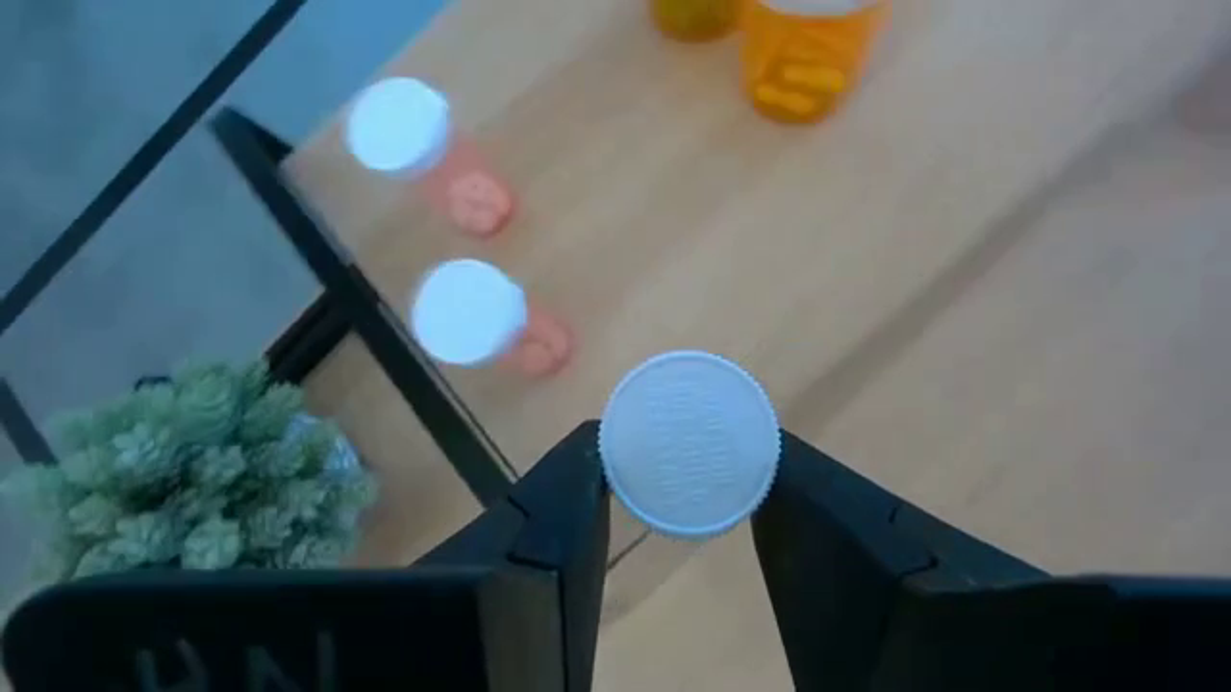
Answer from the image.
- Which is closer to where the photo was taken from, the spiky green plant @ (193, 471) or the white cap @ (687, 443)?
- The white cap.
